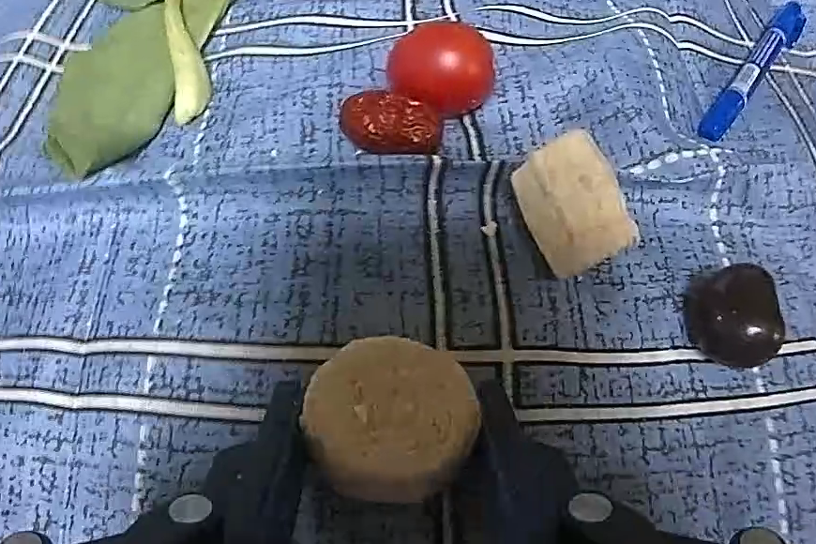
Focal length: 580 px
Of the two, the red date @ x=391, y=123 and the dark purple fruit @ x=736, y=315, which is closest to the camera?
dark purple fruit
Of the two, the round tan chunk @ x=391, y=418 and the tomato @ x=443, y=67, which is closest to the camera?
round tan chunk
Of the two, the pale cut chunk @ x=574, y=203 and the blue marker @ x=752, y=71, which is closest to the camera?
pale cut chunk
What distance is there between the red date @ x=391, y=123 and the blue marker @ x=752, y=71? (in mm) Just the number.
148
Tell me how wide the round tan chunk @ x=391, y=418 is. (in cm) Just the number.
3.2
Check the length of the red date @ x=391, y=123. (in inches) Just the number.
1.2
